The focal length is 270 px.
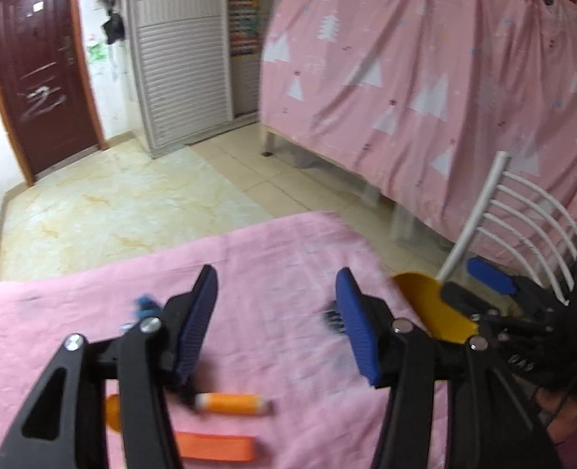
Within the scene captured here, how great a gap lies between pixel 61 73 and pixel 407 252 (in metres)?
2.832

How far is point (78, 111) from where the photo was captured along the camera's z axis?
64.47 inches

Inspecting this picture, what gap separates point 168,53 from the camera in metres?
1.442

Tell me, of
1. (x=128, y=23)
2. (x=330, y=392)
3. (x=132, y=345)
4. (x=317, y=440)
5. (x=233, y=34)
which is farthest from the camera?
(x=233, y=34)

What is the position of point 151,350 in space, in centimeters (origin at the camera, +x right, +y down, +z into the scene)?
(-4.0, 3.5, 6.8)

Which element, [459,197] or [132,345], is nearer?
[132,345]

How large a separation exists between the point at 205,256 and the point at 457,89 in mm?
1157

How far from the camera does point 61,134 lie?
5.361 feet

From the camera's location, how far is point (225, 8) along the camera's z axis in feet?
4.828

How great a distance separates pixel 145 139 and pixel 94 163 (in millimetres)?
584

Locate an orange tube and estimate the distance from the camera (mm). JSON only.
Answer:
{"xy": [235, 403], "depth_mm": 199}

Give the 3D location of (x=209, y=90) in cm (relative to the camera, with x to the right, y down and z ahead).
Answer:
(-62.2, -112.5, 186.3)

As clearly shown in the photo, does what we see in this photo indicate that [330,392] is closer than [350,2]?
Yes

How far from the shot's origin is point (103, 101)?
1.753 meters

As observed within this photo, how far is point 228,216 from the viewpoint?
1484 millimetres

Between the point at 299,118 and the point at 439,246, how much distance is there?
1.083 m

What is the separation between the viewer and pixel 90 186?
161.7 centimetres

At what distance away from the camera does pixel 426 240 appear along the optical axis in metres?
1.324

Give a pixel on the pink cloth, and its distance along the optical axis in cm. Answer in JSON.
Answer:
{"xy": [96, 306], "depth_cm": 25.7}
